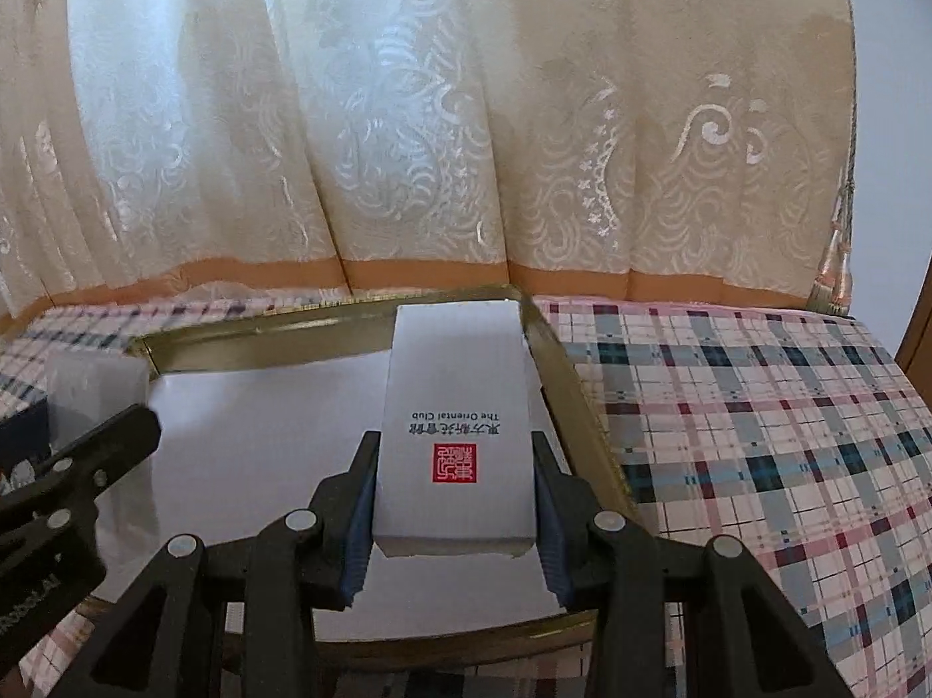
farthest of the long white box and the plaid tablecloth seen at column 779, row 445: the plaid tablecloth
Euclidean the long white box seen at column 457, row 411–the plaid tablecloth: 8.5in
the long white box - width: 1.6in
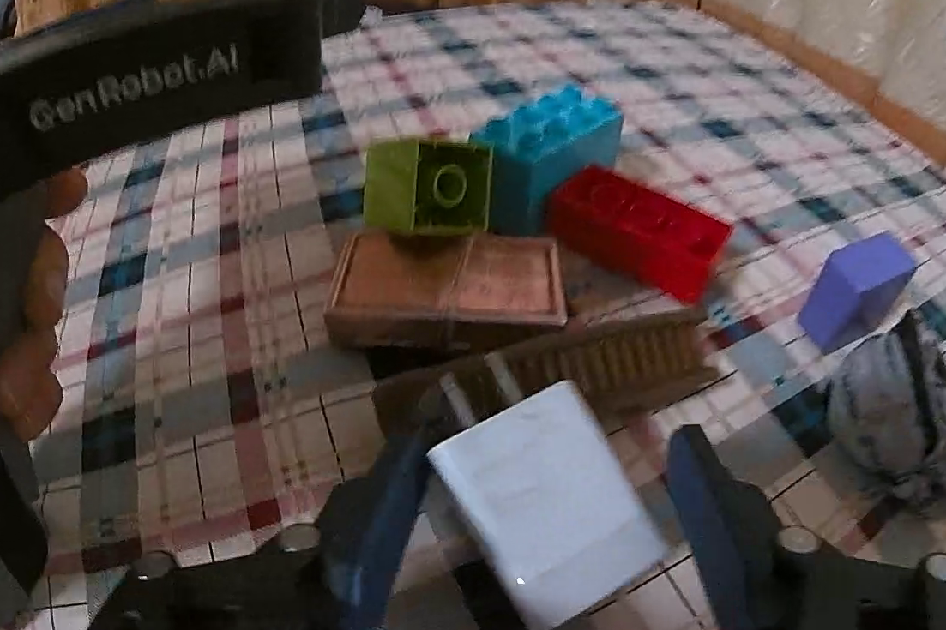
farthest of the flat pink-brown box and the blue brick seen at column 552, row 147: the blue brick
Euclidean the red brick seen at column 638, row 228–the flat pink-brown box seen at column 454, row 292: 2.8in
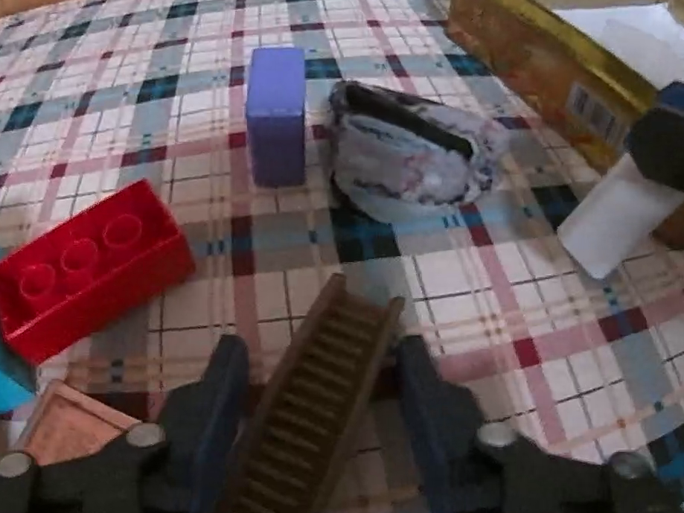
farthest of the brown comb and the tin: the tin
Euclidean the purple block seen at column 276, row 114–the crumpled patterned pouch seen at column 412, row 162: 1.8in
